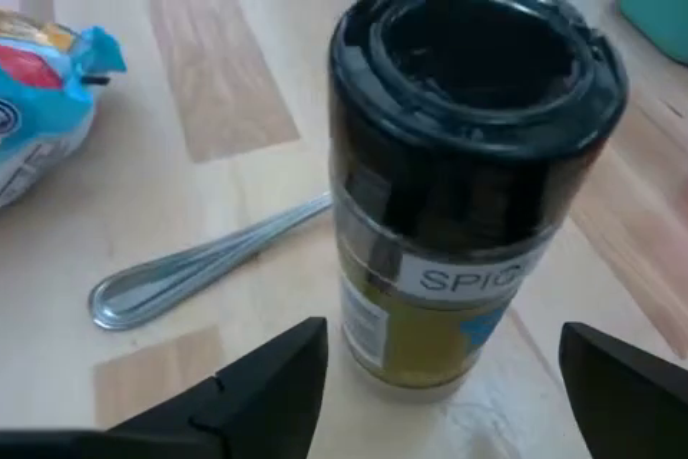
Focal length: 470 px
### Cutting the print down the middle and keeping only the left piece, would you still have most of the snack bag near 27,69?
yes

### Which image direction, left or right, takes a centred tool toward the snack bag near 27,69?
left

